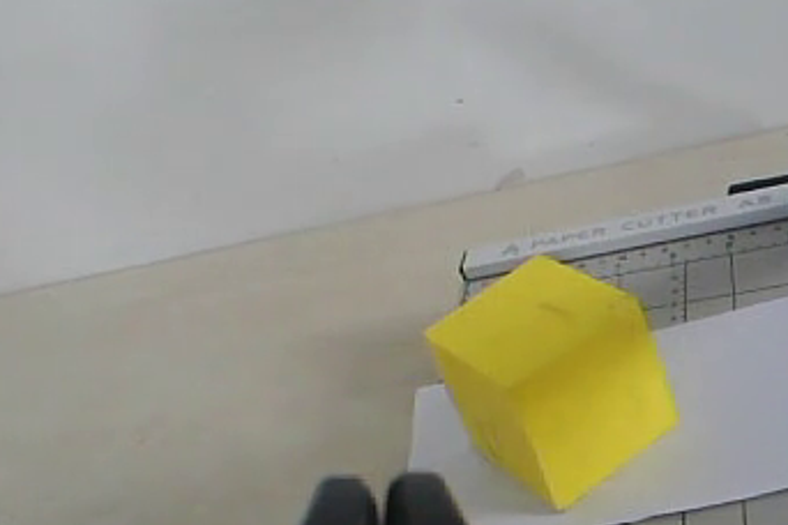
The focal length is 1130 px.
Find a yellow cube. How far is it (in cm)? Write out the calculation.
Position in the image: (551, 364)
Edges: (497, 284), (618, 463)
Size in pixels = sqrt((618 - 497)^2 + (463 - 284)^2) = 216 px
Physical size: about 8.1 cm
Depth = focal length * physical size / size in pixels = 1130 * 8.1 / 216 = 42.4 cm
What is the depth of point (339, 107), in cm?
72.9
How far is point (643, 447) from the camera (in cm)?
42.4
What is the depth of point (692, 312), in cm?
48.5
